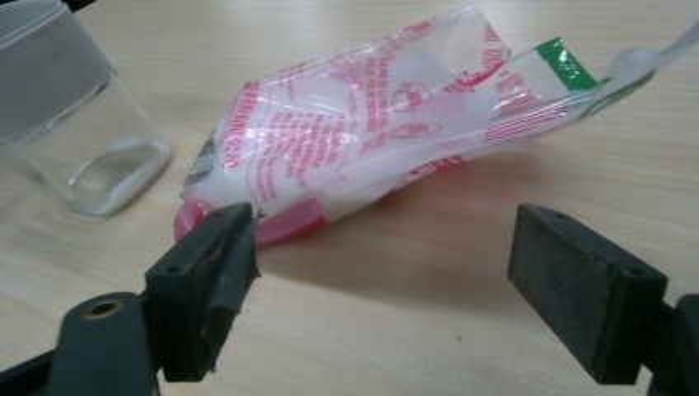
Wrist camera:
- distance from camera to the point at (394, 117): 16 centimeters
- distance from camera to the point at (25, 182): 28 centimeters
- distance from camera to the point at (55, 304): 19 centimeters
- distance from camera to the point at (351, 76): 18 centimeters
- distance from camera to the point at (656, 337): 6 centimeters
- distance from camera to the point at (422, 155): 13 centimeters
